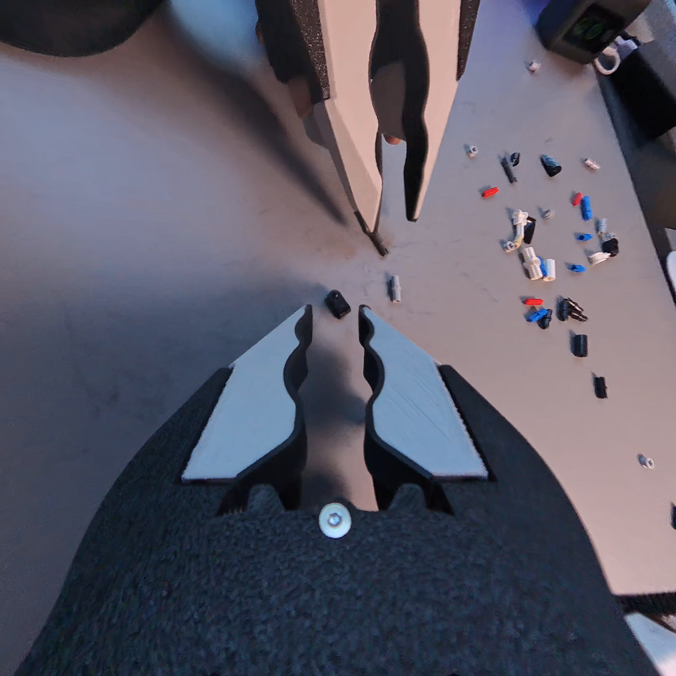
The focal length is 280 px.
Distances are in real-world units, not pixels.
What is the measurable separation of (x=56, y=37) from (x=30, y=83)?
0.027m

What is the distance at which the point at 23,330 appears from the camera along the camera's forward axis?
11.6 cm

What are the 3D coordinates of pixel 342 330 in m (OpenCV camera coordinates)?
(0.002, -0.004, 0.160)

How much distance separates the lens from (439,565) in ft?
0.152

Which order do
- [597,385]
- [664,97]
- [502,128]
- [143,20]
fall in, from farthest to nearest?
[664,97]
[502,128]
[597,385]
[143,20]

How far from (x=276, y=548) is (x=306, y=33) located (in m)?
0.156

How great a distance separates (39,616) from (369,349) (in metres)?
0.148

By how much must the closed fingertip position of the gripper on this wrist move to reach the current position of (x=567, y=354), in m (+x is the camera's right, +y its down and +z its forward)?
(0.170, 0.026, 0.058)

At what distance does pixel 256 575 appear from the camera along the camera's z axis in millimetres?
45

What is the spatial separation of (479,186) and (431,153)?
102 millimetres

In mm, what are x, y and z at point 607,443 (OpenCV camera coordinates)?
(191, 75, 201)

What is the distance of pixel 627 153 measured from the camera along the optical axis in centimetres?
31.2

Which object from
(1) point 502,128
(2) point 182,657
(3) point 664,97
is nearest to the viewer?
(2) point 182,657

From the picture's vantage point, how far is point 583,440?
19.5cm

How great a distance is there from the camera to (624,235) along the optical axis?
0.271 m

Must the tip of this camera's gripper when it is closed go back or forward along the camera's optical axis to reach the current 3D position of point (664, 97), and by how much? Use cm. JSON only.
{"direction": "forward", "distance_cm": 17.2}

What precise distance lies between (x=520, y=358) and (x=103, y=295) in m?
0.243

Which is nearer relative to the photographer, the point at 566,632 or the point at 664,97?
the point at 566,632

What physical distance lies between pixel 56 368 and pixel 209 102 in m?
0.164

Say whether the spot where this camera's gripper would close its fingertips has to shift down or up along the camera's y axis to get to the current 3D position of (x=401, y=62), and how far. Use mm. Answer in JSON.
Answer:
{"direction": "up", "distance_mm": 119}

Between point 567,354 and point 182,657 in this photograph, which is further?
point 567,354

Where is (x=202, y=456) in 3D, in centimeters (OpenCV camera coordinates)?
(-3.2, 2.8, 6.7)

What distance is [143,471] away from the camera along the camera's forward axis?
63mm

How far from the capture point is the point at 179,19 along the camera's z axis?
0.172 meters

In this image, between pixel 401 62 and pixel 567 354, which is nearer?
pixel 401 62

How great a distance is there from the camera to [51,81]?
14.1 centimetres

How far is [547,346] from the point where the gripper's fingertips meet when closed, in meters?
0.163
